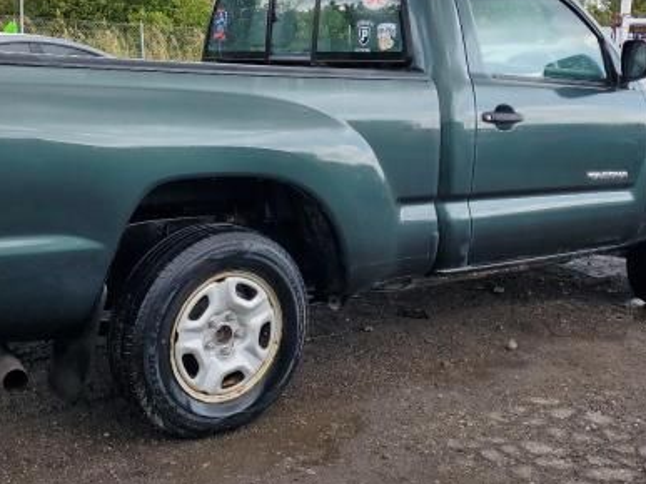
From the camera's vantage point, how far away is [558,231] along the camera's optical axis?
405 cm

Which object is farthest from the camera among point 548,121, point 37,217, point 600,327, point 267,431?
point 600,327

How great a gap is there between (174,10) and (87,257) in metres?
21.4

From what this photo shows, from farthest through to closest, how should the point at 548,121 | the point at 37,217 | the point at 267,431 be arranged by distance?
1. the point at 548,121
2. the point at 267,431
3. the point at 37,217

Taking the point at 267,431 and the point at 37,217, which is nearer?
the point at 37,217

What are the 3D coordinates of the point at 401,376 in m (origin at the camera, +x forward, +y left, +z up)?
(3.77, -0.35, -0.61)

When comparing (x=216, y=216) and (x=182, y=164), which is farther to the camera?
(x=216, y=216)

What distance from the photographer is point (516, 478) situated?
114 inches

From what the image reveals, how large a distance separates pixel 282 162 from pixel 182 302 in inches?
24.5

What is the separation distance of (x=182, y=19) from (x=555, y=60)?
19.7 metres

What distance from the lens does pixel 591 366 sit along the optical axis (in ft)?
13.1

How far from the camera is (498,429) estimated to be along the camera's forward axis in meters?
3.26

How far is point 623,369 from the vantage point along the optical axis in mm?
3979

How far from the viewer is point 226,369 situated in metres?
3.01

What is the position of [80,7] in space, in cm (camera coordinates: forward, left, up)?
(2344, 727, 705)

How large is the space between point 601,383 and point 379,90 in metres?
1.70

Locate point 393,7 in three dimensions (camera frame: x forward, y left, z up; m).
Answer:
(3.58, -0.31, 1.04)

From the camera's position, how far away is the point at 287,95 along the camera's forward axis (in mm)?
2952

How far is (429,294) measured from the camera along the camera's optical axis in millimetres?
5073

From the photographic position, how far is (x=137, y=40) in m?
17.1

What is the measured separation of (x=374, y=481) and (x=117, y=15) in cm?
2260

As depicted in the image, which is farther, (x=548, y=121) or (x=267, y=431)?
(x=548, y=121)

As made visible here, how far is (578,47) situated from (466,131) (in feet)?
3.58
